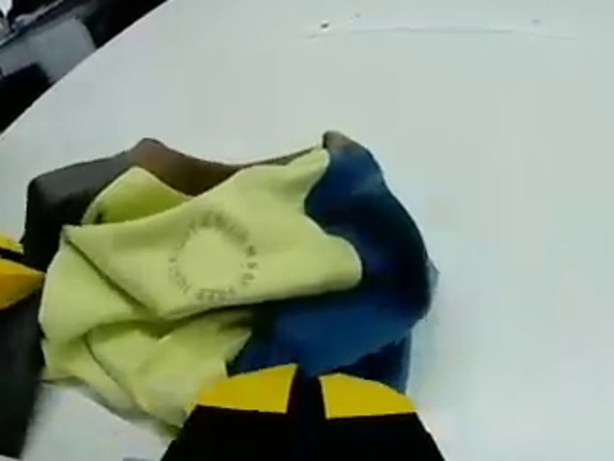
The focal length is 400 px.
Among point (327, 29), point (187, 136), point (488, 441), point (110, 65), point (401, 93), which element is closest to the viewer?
point (488, 441)

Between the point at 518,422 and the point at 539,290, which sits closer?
the point at 518,422

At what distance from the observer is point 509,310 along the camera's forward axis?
0.506ft

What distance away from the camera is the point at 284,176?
0.183 meters

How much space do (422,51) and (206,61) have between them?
242 mm

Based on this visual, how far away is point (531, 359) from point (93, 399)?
0.201 metres

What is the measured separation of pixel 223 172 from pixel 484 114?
6.87 inches

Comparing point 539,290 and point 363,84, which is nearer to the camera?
point 539,290

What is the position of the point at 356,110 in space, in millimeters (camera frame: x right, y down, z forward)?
(36, -85, 275)

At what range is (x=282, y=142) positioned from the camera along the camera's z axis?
0.269 metres

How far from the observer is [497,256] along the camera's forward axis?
0.569 ft

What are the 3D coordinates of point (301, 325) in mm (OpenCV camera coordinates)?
(-2, 35, 143)

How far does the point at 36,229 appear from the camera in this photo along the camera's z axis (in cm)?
20.5

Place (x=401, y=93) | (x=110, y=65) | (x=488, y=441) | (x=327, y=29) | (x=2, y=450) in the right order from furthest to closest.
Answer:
1. (x=110, y=65)
2. (x=327, y=29)
3. (x=401, y=93)
4. (x=2, y=450)
5. (x=488, y=441)

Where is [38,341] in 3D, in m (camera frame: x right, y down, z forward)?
(-0.140, 0.062, 0.170)

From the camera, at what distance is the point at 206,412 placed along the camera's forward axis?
0.283 ft

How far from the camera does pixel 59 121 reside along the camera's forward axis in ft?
1.395

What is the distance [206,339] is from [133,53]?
547 mm

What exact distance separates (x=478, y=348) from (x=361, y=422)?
3.32 inches

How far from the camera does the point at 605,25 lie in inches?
11.57

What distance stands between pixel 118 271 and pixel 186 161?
78 mm

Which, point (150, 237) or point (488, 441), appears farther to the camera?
point (150, 237)

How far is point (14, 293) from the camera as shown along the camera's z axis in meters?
0.186
